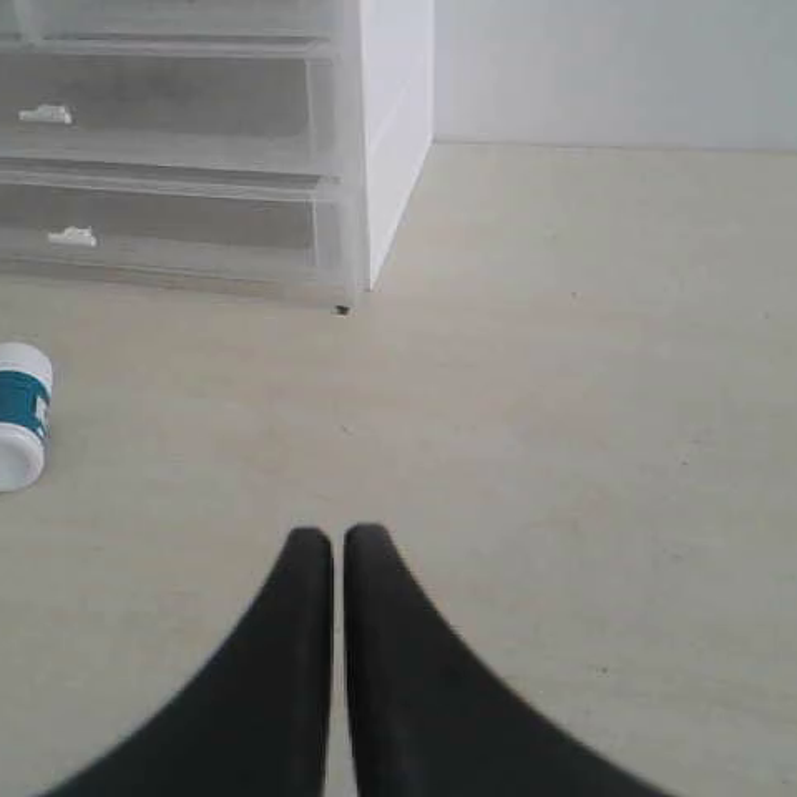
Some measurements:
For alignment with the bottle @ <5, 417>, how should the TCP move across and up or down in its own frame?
14.4 cm left, 7.6 cm down
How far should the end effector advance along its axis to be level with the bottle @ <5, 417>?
23.0 cm
